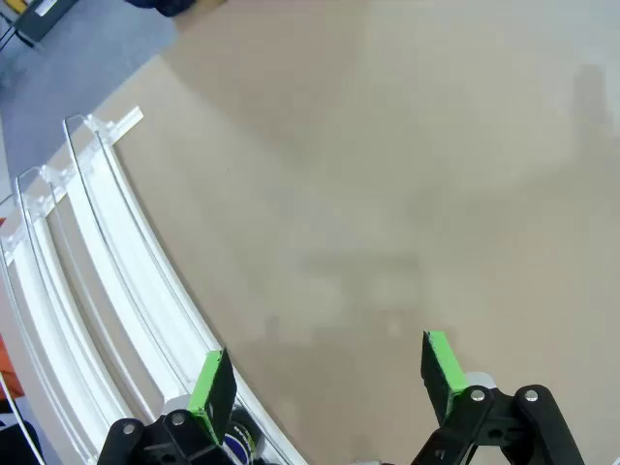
pixel (311, 309) observed depth:
10 inches
pixel (373, 189) depth (from camera):
10 inches
depth reading for pixel (334, 29):
11 inches
closer to viewer pixel (67, 350) vs pixel (472, 252):
pixel (472, 252)
